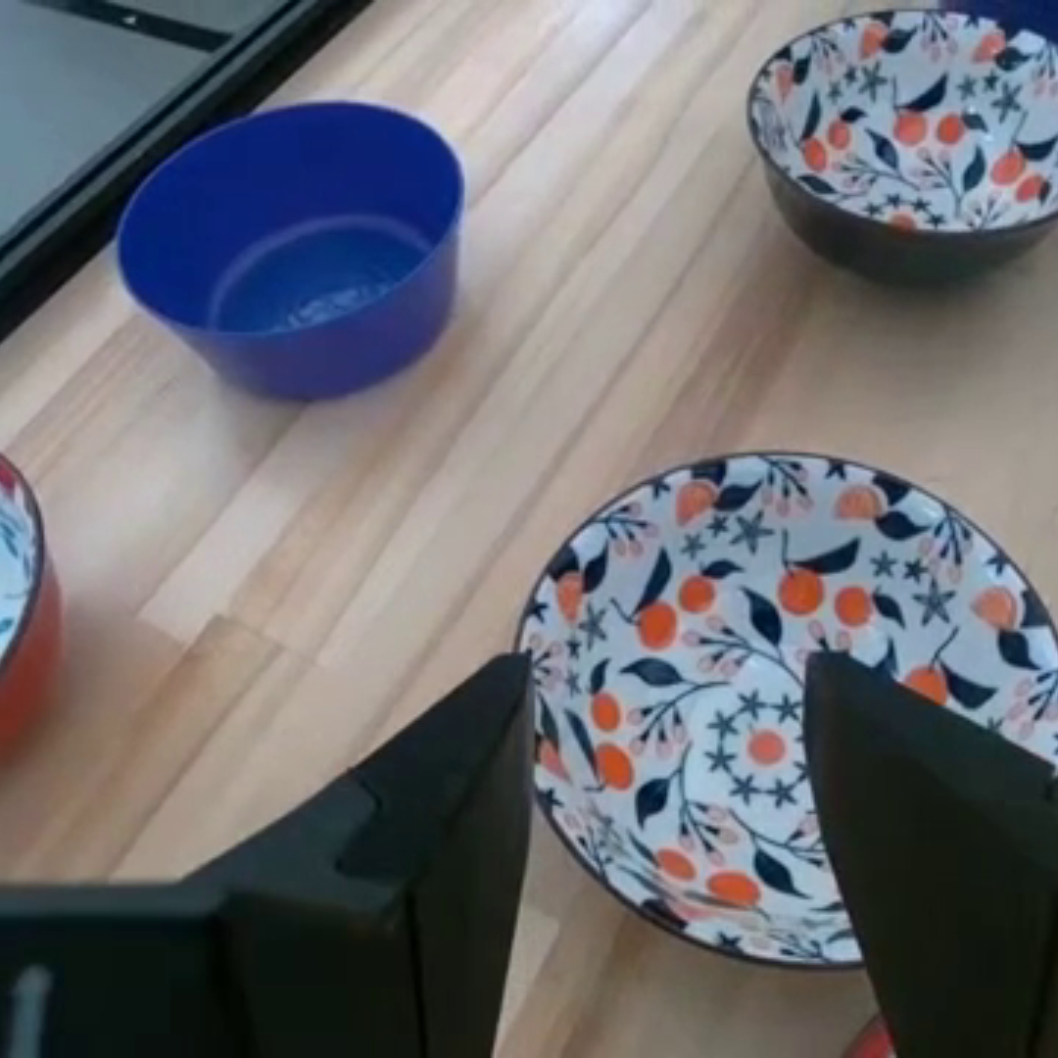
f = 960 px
The patterned bowl at 938,127 from the blue bowl at 292,221, distance? Answer: Close to 0.250 m.
need width of the blue bowl at 292,221 Answer: Close to 0.115 m.
distance from camera to the patterned bowl at 938,127? Answer: Looks like 0.353 m.
